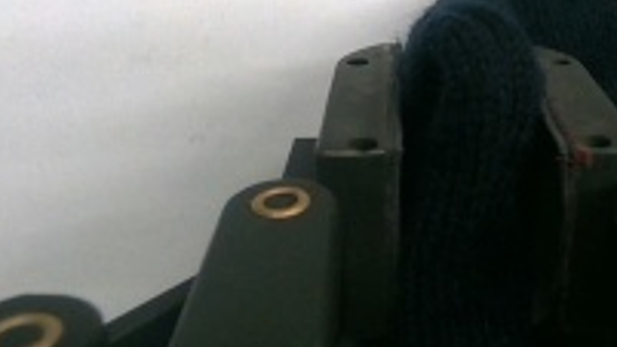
please estimate depth for pixel column 449, row 158
A: 0.087 meters B: 0.048 meters
A
distance from camera to pixel column 10, row 244?
A: 0.096 meters B: 0.151 meters
A
Pixel column 544, row 323 nearer to the lens than pixel column 259, row 62?
A: Yes B: No
A
Tell me the distance from the camera to pixel column 93, row 280.
A: 0.158 meters B: 0.096 meters
B
From this vantage point, how far off is pixel column 124, row 44?
A: 0.055 meters B: 0.111 meters C: 0.027 meters D: 0.013 meters
B
What distance separates pixel column 572, row 26 from the camera?
A: 0.116 meters B: 0.808 meters C: 0.423 meters D: 0.221 meters
A
